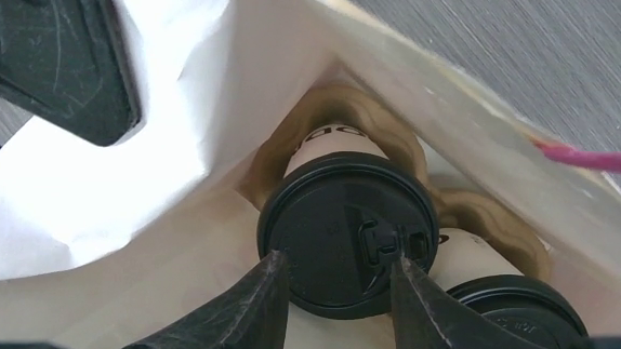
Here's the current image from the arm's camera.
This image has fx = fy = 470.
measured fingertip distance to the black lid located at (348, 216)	4.4 cm.
